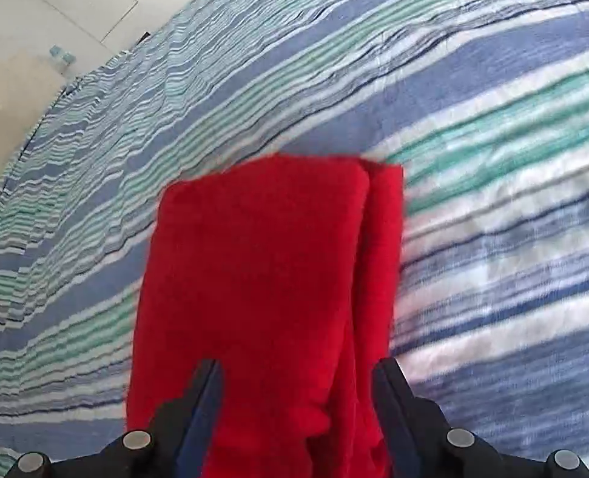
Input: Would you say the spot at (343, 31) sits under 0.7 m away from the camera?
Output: Yes.
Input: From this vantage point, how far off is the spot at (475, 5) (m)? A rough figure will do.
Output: 0.24 m.
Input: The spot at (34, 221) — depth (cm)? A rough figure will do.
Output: 78 cm.
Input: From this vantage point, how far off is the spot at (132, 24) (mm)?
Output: 1771 mm.
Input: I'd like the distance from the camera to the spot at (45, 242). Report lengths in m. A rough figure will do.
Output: 0.69 m.
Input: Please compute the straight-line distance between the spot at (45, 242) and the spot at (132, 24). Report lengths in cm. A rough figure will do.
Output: 171 cm.
